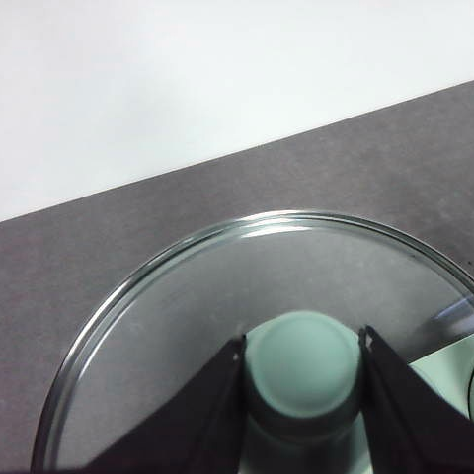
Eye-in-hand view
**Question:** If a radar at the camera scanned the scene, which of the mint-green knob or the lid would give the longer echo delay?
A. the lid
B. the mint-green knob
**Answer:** A. the lid

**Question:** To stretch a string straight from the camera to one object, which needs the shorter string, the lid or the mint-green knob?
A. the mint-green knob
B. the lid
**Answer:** A. the mint-green knob

